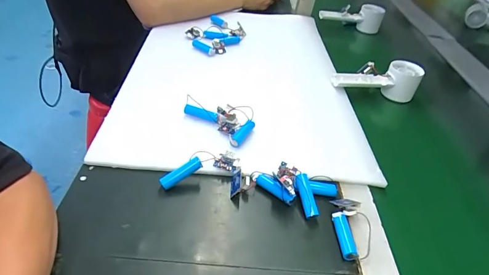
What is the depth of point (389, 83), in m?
0.590
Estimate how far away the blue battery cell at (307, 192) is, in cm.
37.6
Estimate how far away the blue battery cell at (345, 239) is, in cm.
35.6
